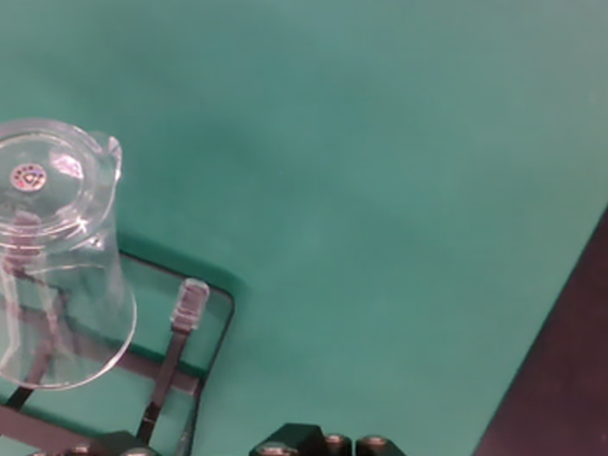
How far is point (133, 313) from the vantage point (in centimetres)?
44.4

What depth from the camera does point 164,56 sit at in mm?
464

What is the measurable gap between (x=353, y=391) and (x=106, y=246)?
0.647 feet

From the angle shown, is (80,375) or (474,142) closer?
(80,375)

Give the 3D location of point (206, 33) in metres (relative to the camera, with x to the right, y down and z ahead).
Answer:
(-0.058, -0.116, 0.465)

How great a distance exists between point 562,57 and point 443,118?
0.253 ft

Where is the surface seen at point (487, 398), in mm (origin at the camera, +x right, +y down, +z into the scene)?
(112, 104, 495)

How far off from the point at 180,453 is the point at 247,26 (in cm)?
26.3

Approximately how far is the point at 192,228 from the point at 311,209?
74mm

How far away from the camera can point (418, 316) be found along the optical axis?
48.9 centimetres

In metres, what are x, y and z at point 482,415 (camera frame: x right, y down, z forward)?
(0.109, 0.115, 0.495)

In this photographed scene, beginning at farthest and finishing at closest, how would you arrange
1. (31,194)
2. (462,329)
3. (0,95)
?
(462,329)
(0,95)
(31,194)

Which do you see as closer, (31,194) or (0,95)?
(31,194)

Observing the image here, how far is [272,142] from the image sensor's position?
47.3 centimetres

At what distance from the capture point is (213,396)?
0.481 metres

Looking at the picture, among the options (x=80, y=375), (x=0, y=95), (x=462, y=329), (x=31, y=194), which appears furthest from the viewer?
(x=462, y=329)

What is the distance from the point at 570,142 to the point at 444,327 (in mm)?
133

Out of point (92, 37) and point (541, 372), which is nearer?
point (92, 37)

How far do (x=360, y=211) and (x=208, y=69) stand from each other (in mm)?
126

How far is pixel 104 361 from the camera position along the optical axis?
0.417m

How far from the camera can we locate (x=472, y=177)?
0.485m

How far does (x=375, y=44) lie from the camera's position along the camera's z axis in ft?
1.556

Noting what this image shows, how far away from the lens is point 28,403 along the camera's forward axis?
1.541 ft
